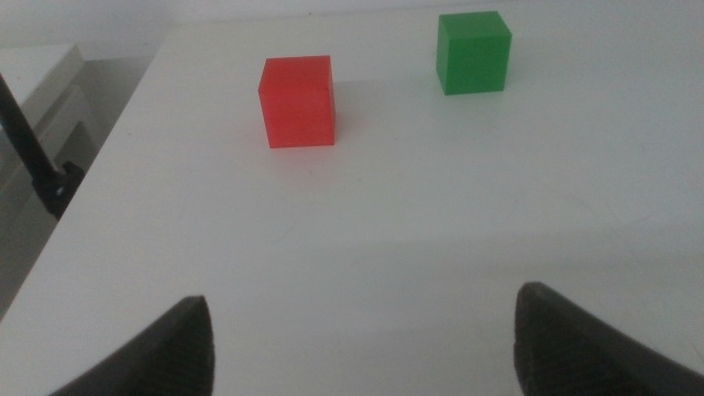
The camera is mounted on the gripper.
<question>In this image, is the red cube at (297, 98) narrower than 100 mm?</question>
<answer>yep</answer>
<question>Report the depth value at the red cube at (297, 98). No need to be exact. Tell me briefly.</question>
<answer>About 351 mm.</answer>
